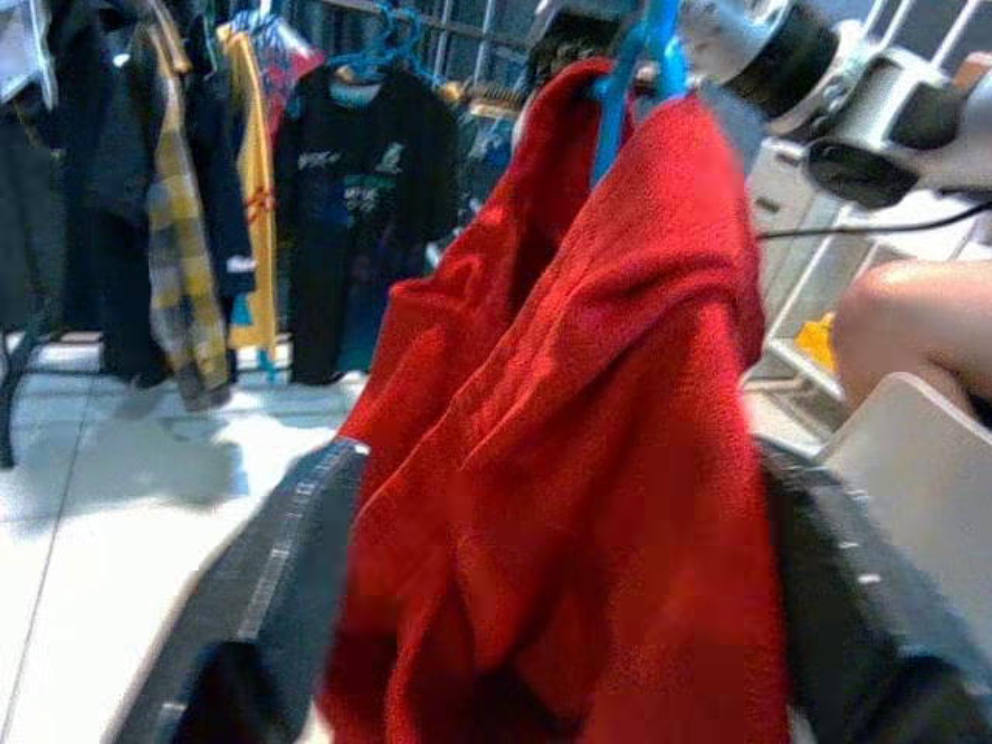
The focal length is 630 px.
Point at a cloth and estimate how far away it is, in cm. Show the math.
Position in the image: (245, 86)
Edge pixels: (243, 32), (254, 345)
Apparent span = sqrt((254 - 243)**2 + (345 - 32)**2) = 313 px
True span ~ 52.2 cm
Distance from the camera = focal length * true span / apparent span = 630 * 52.2 / 313 = 105.1 cm
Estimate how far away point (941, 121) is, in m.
0.332
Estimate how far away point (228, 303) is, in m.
1.117
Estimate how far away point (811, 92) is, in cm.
34.8
